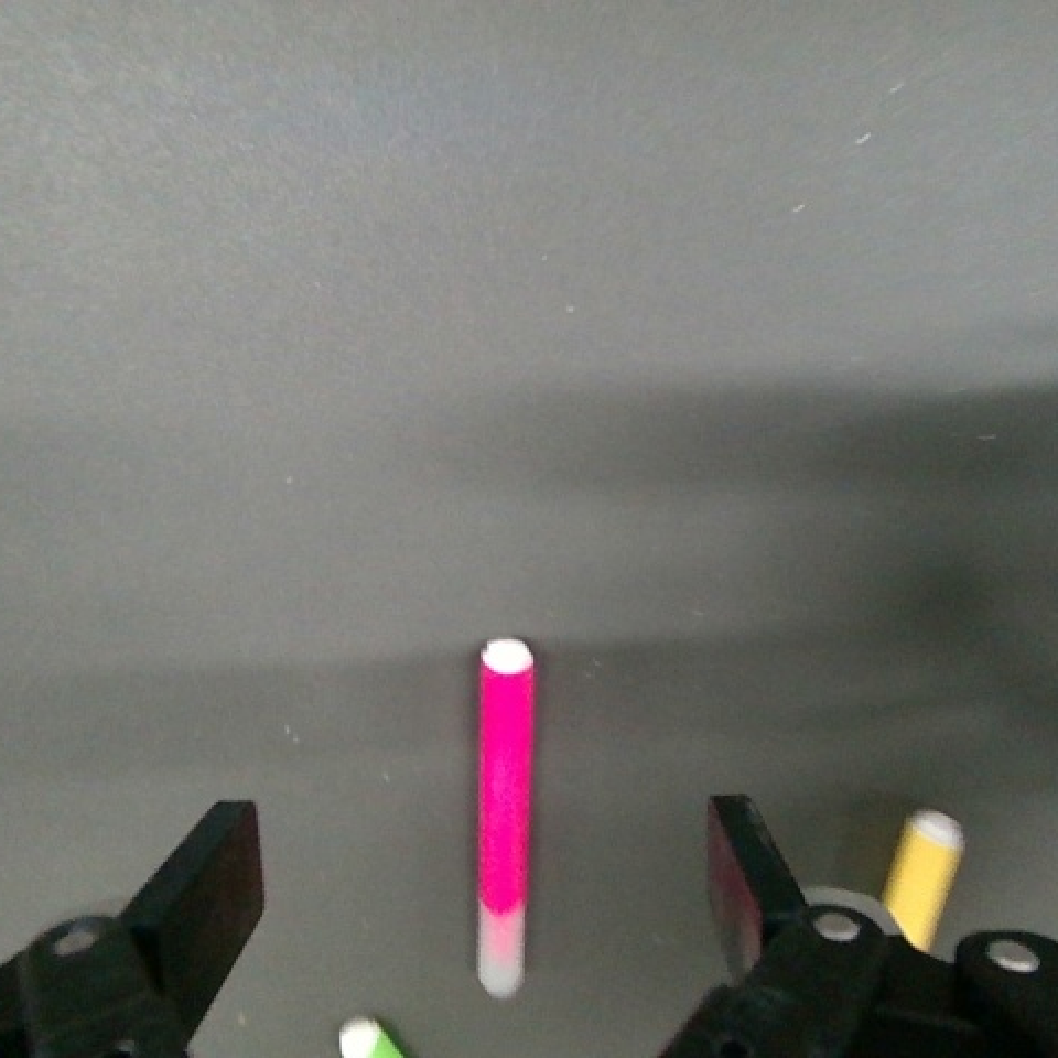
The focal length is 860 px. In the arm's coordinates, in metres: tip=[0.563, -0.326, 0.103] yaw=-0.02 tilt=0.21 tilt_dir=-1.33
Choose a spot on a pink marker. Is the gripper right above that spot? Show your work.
Pink marker: pixel (505, 662)
Going straight down, the gripper lands at: (487, 646)
Error right in the image ≈ 0.005 m
Error up in the image ≈ -0.004 m
Image right, in the arm's axes = (cos(yaw), sin(yaw)) = (cos(-0.02), sin(-0.02)) = (1.000, -0.020)
Image up, in the arm's axes = (-sin(yaw), cos(yaw)) = (0.020, 1.000)
Move = error right × image right + error up × image up = 0.005 × (1.000, -0.020) + (-0.004) × (0.020, 1.000) = (0.005, -0.004) m
New position = tip + move = (0.563, -0.326) + (0.005, -0.004) = (0.568, -0.330) m
Distance to move = √(0.005² + (-0.004)²) = 0.006 m
Lined up (within 0.02 m)? 0.006 < 0.02, so yes
